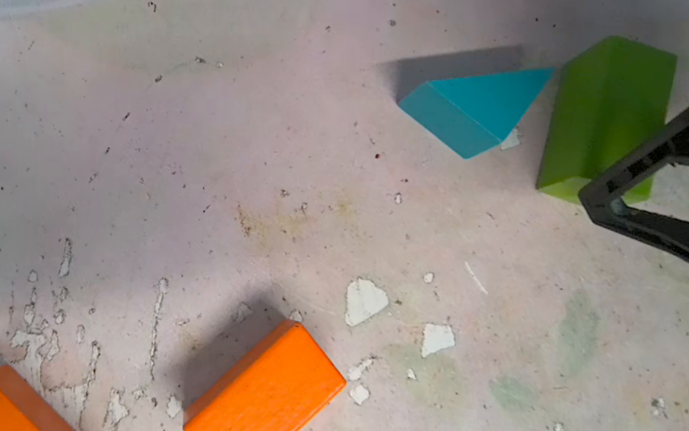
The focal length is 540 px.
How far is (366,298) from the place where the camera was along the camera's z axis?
25.1 centimetres

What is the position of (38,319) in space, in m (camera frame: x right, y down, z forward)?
(-0.132, 0.043, 0.210)

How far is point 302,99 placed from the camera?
251mm

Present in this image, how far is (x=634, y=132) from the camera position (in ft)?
0.84

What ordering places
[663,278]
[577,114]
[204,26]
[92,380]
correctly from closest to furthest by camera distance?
[92,380]
[204,26]
[577,114]
[663,278]

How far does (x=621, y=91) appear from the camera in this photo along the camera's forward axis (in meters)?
0.26

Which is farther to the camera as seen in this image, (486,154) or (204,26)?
(486,154)

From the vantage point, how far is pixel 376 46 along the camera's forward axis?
263mm

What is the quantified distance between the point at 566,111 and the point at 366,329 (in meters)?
0.13

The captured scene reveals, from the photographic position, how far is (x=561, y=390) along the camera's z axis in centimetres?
27.1

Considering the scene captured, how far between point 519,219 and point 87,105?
0.665ft

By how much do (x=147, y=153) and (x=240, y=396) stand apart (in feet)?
0.34

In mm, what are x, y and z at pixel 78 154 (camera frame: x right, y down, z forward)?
(-119, -25, 220)

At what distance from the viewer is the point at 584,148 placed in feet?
0.83

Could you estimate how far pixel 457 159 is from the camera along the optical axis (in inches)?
10.55

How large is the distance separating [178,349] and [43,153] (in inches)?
4.01

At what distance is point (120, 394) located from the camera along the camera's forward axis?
0.22 meters

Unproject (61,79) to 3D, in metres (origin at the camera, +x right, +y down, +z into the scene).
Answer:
(-0.129, -0.058, 0.221)

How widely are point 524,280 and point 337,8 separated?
0.14 m

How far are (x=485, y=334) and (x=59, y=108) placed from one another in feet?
0.70

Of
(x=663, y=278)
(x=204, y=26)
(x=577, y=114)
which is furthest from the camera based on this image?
(x=663, y=278)

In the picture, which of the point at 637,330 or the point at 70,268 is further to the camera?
the point at 637,330
